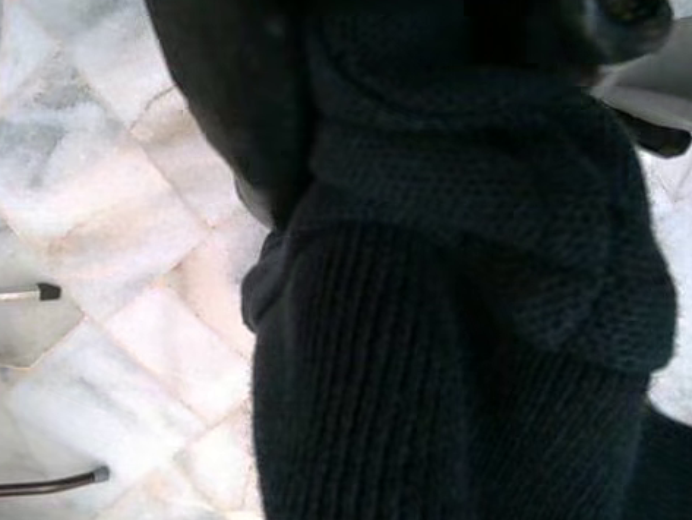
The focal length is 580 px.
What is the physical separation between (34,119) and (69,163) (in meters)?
0.08

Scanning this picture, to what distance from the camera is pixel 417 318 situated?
5.7 cm

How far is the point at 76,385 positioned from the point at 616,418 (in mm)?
1045

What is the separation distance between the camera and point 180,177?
34.37 inches

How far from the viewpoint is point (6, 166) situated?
0.88 meters

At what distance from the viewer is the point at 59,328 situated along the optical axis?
0.94m

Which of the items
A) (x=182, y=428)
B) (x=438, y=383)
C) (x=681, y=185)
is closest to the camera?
(x=438, y=383)

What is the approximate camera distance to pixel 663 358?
0.06m

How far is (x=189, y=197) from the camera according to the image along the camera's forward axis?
2.885 feet

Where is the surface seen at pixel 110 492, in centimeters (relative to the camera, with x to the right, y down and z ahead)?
(-42.8, 42.3, 101.9)

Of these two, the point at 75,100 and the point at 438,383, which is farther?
the point at 75,100

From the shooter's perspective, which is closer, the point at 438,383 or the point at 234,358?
the point at 438,383

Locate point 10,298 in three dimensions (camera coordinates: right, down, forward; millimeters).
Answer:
(-514, 58, 865)

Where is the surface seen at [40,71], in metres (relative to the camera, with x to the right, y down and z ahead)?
(-0.452, -0.279, 0.847)

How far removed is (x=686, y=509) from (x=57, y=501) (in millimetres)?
1186

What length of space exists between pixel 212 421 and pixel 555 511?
98.0 centimetres

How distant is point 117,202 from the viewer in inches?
34.88

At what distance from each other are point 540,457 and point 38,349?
3.432 ft

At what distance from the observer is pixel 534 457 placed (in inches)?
2.40

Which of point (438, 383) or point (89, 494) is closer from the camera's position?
point (438, 383)

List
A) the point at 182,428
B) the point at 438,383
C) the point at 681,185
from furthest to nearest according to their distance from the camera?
the point at 182,428 → the point at 681,185 → the point at 438,383

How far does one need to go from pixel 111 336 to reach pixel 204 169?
0.32 metres

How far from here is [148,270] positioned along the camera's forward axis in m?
0.91
